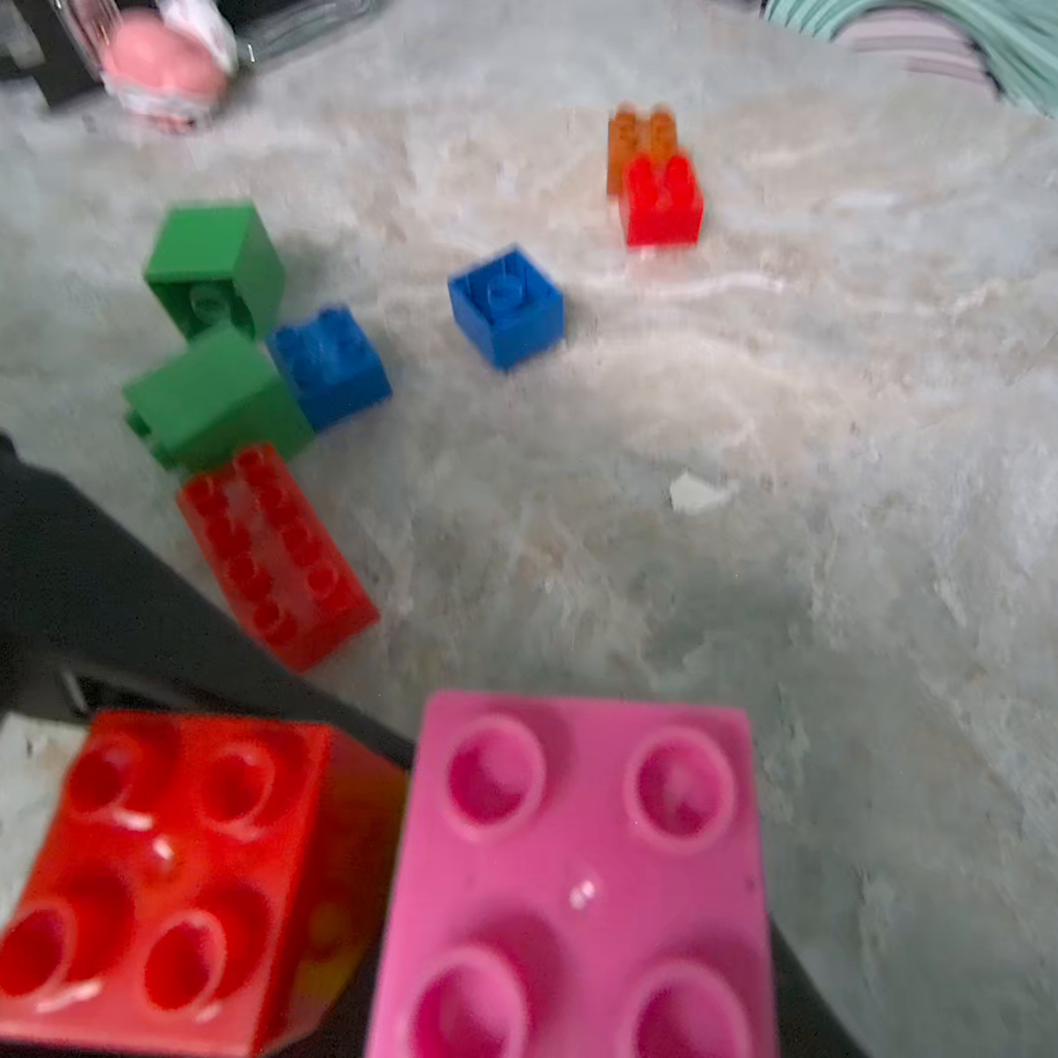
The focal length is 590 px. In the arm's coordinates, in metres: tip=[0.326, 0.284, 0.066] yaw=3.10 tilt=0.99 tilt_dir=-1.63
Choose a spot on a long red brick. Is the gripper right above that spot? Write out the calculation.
Long red brick: pixel (277, 558)
Where the gripper would land: (567, 862)
Offset right in the picture ≈ -0.086 m
Offset up in the picture ≈ 0.076 m
Picture right, in the arm's axes = (cos(yaw), sin(yaw)) = (cos(3.10), sin(3.10)) = (-0.999, 0.042)
Picture up, in the arm's axes = (-sin(yaw), cos(yaw)) = (-0.042, -0.999)
Move = offset right × picture right + offset up × picture up = -0.086 × (-0.999, 0.042) + 0.076 × (-0.042, -0.999) = (0.083, -0.080) m
New position = tip + move = (0.326, 0.284) + (0.083, -0.080) = (0.409, 0.204) m
Distance to move = √(0.083² + (-0.080)²) = 0.115 m
Lined up (within 0.02 m)? 0.115 ≥ 0.02, so no
